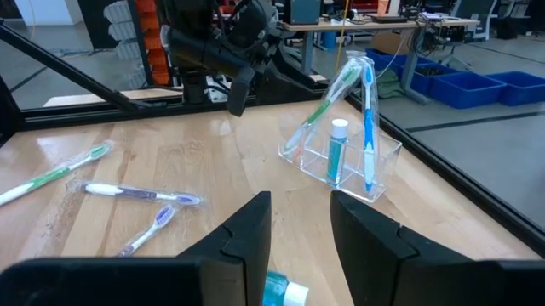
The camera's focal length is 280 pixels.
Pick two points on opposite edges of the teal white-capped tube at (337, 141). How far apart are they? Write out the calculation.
Physical size ≈ 9.9 cm
Edges: (332, 183), (341, 119)
Apparent size = sqrt((341 - 332)^2 + (183 - 119)^2) = 65 px
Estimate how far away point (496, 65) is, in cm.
352.2
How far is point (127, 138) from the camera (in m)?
0.528
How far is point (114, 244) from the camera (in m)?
0.324
